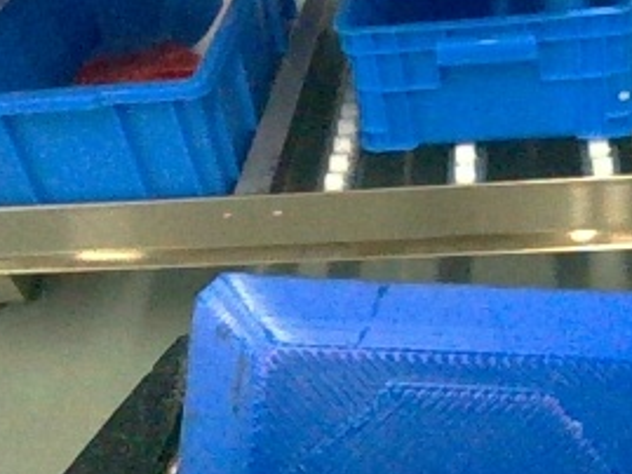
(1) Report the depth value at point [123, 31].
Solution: 1485 millimetres
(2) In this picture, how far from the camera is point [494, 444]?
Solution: 68 millimetres
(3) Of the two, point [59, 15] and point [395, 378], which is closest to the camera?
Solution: point [395, 378]
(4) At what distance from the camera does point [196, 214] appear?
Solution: 1077 millimetres
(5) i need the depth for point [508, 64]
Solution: 990 millimetres
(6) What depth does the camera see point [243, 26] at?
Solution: 1124 millimetres
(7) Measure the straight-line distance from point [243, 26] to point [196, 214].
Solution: 236 millimetres
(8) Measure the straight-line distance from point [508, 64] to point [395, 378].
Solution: 962 millimetres
